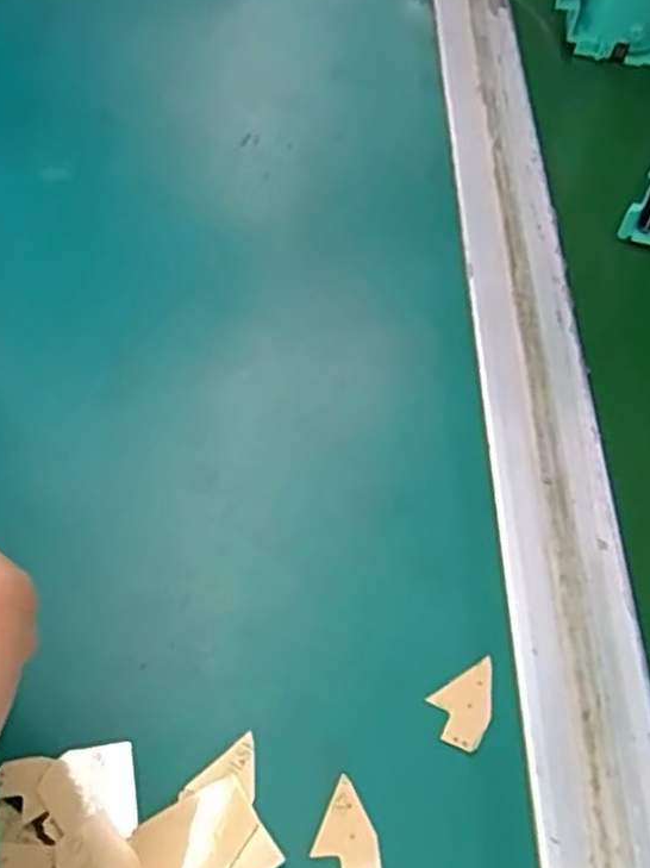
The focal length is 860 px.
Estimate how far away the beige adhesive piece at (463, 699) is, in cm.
23.6
